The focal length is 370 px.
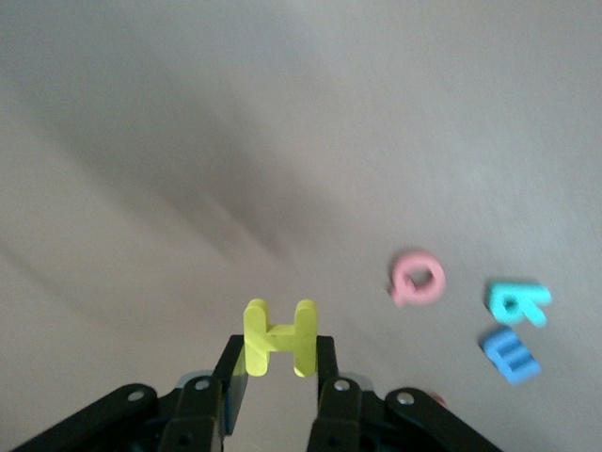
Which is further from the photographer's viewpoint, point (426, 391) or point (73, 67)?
point (426, 391)

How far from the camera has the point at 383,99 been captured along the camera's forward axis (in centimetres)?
21.3

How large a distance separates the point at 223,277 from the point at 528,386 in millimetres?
232

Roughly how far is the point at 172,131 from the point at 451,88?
6.74 inches

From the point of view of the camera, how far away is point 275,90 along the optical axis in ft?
0.717

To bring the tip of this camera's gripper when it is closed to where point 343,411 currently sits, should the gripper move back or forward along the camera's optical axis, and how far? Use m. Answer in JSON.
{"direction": "back", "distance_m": 0.062}

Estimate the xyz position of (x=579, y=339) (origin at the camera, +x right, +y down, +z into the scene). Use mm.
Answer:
(186, 74, 243)

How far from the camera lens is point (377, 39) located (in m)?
0.204

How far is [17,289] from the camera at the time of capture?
286mm

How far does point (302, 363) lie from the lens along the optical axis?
0.147 meters

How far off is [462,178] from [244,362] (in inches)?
6.46

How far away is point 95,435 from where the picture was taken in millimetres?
92

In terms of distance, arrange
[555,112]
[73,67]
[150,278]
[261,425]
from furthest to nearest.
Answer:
[261,425] > [150,278] > [73,67] > [555,112]

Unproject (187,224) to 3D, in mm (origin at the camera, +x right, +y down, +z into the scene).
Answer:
(-80, -4, 252)

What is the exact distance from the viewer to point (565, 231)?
22.3 cm

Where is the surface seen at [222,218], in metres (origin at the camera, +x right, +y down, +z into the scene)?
(-0.055, -0.008, 0.247)

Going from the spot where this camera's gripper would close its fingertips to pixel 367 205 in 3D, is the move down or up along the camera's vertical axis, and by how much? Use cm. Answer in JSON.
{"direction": "up", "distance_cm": 7.8}

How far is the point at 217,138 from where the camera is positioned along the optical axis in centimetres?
23.1

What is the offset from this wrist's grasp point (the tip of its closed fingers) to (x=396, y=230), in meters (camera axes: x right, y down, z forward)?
(0.070, -0.062, 0.071)

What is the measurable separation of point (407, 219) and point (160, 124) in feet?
0.557

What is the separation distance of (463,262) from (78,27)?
0.282 meters

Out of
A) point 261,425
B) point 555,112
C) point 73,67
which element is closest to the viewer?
point 555,112

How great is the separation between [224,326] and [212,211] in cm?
8.9

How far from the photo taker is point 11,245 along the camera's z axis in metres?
0.275

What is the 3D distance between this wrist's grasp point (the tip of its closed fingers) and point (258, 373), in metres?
0.019

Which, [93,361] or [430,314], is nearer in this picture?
[430,314]
